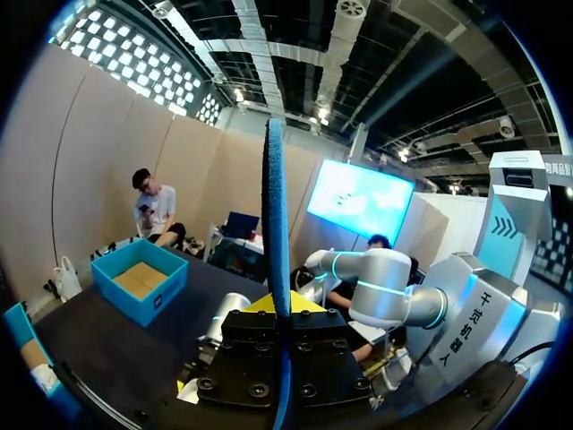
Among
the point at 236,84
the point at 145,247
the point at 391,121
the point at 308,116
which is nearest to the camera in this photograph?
the point at 145,247

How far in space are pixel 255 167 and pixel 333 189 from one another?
112.8 cm

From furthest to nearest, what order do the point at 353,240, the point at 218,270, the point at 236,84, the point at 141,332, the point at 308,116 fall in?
1. the point at 308,116
2. the point at 236,84
3. the point at 353,240
4. the point at 218,270
5. the point at 141,332

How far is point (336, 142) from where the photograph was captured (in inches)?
278.75

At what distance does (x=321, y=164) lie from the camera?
229.0 cm

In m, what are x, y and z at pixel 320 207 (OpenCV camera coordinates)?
(0.390, -0.134, 2.082)

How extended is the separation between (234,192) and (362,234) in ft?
5.849

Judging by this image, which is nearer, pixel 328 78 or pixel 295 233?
pixel 295 233

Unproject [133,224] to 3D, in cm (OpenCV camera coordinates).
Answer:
(-195.3, 6.4, 187.6)

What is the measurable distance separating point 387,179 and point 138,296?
79.02 inches

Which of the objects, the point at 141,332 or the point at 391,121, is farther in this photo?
the point at 391,121

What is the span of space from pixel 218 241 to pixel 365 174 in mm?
1674

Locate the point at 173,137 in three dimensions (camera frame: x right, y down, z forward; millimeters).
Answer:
(-1477, -1083, 2019)

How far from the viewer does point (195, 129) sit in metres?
2.246

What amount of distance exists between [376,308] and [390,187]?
1.527 m

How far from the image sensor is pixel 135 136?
148.2 cm

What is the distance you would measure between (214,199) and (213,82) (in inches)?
226.92

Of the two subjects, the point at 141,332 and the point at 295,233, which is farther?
the point at 295,233

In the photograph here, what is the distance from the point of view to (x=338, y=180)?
1.941 meters

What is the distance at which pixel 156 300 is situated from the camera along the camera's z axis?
525 millimetres

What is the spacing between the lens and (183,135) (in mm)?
2128

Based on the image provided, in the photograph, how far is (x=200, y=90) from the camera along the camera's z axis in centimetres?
519.4

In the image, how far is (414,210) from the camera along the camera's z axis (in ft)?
6.669
